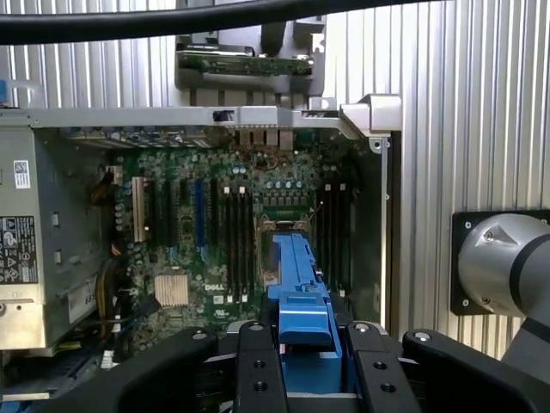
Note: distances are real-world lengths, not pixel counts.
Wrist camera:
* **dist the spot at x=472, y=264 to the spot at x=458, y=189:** 112 mm.
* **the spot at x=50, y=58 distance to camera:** 453 mm.
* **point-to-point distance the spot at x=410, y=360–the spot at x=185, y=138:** 330 mm.
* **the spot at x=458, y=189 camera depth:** 504 mm.
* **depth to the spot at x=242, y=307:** 484 mm.
